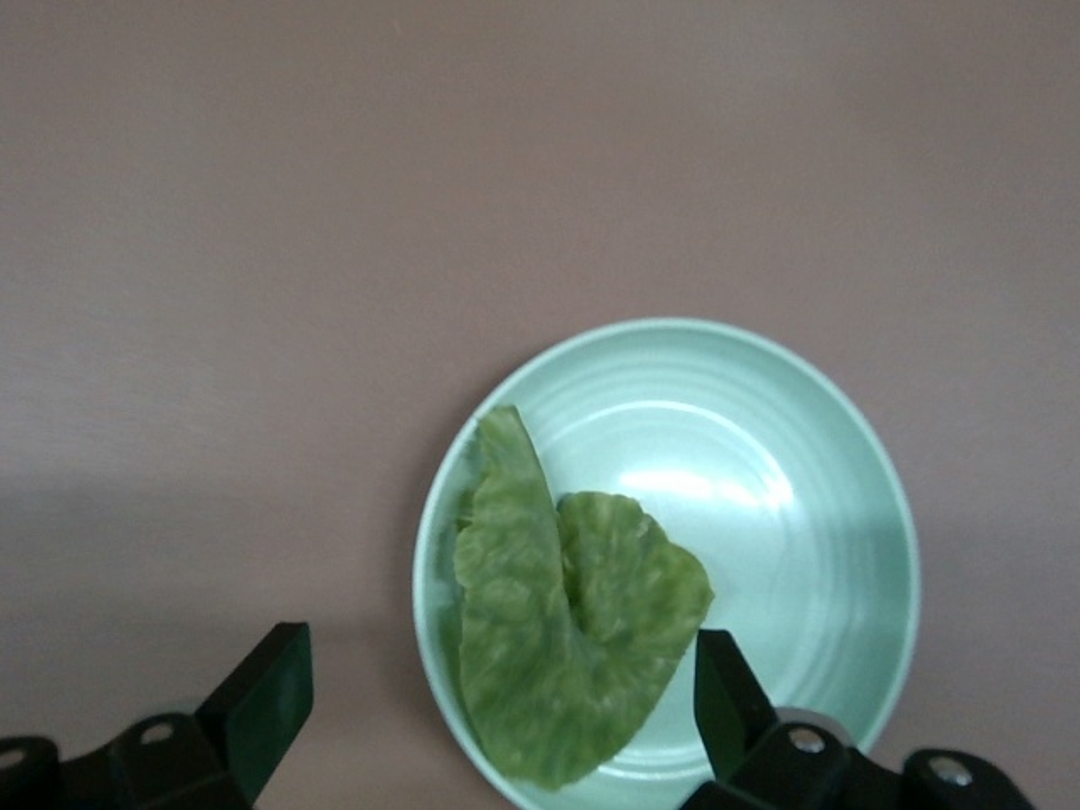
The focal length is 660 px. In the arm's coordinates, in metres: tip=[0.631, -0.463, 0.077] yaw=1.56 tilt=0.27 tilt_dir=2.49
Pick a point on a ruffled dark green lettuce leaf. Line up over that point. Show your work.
Ruffled dark green lettuce leaf: pixel (564, 623)
Going straight down, the gripper lands at: (487, 618)
Gap right in the image: about 0.026 m
Gap up in the image: about -0.003 m
Image right, in the arm's axes = (cos(yaw), sin(yaw)) = (cos(1.56), sin(1.56)) = (0.011, 1.000)
Image up, in the arm's axes = (-sin(yaw), cos(yaw)) = (-1.000, 0.011)
Move = gap right * image right + gap up * image up = 0.026 * (0.011, 1.000) + (-0.003) * (-1.000, 0.011) = (0.003, 0.026) m
Goal = tip + move = (0.631, -0.463) + (0.003, 0.026) = (0.634, -0.437) m
Distance to move = sqrt(0.003^2 + 0.026^2) = 0.026 m
Lined up already (within 0.02 m)? 0.026 >= 0.02, so no
